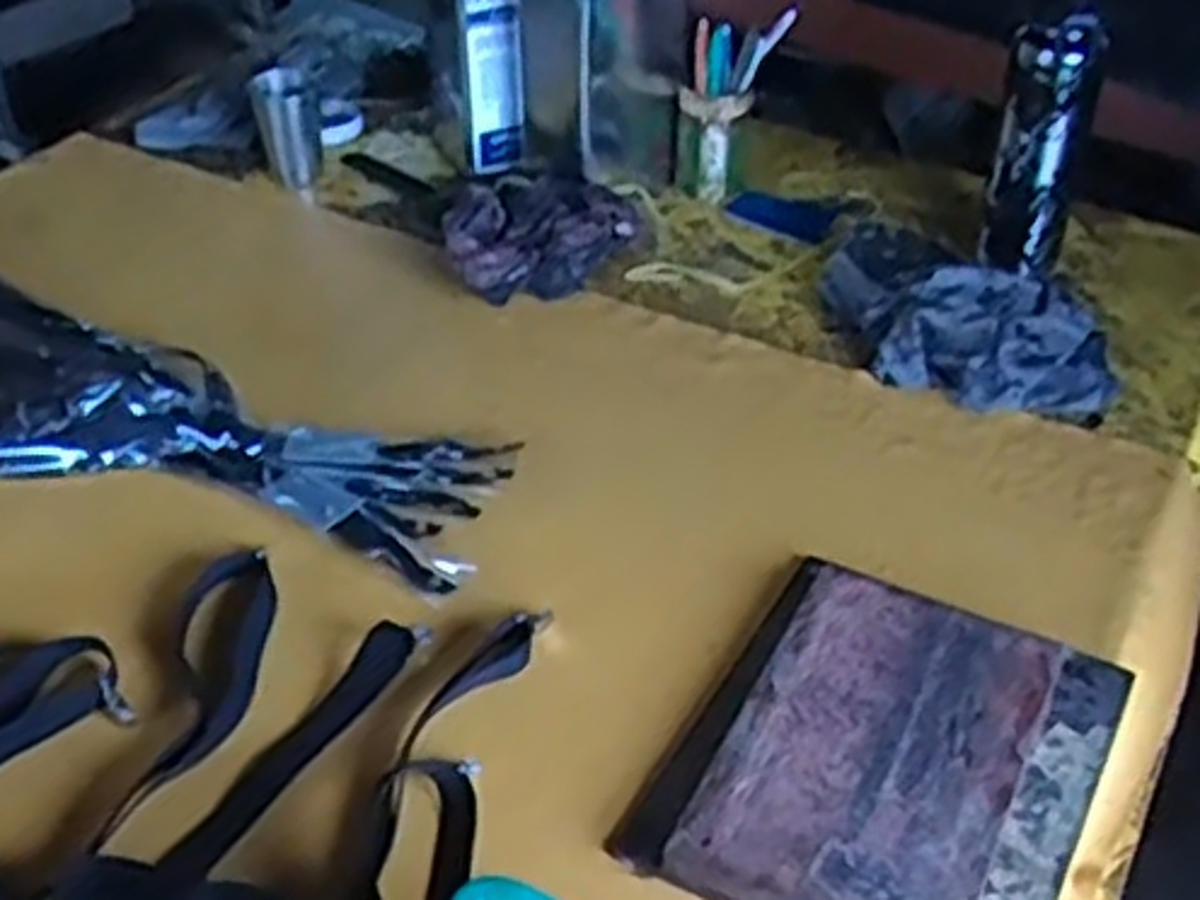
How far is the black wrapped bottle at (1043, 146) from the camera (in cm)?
132.7
